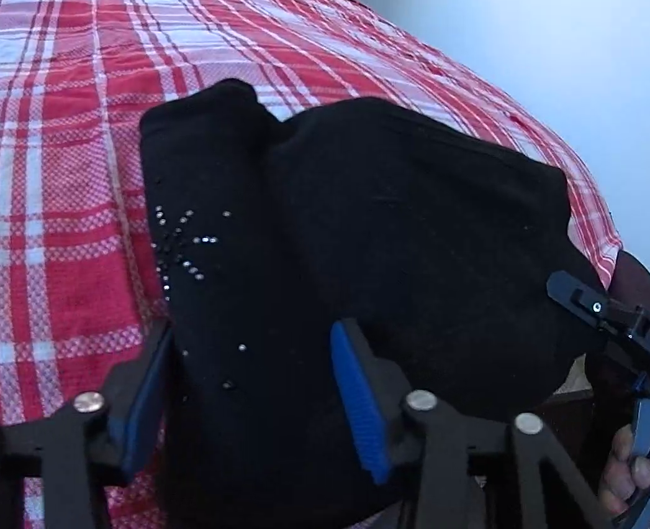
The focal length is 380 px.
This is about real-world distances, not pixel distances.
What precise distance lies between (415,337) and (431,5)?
198.4cm

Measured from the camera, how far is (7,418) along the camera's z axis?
0.07 meters

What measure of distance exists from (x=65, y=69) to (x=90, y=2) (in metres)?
0.20

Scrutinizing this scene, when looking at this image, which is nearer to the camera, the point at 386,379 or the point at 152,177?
the point at 386,379

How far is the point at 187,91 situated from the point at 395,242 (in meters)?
0.14

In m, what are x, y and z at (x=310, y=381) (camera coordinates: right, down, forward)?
(-0.003, 0.034, 0.107)

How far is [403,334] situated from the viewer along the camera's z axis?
0.452ft

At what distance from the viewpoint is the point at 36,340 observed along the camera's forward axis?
9.1cm

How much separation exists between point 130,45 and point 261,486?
28.2 centimetres

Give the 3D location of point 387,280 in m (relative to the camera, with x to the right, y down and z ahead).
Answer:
(0.024, 0.006, 0.144)

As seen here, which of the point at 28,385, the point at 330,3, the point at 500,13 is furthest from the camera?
the point at 500,13

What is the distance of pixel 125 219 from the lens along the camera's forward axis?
13.2 cm

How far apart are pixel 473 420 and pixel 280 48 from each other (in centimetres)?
30.4

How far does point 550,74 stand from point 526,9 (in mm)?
310

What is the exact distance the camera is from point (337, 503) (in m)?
0.09

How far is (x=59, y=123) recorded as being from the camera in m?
0.14

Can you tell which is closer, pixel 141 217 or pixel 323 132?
pixel 141 217

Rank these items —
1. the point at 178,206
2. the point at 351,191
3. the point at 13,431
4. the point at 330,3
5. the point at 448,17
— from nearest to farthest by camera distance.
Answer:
the point at 13,431
the point at 178,206
the point at 351,191
the point at 330,3
the point at 448,17

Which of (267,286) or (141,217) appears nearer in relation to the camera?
(267,286)

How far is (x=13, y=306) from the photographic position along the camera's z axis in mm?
91

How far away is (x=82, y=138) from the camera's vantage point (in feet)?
0.47

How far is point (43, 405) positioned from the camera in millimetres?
83

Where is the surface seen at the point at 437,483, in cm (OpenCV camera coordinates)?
(2.2, 3.9, 5.8)
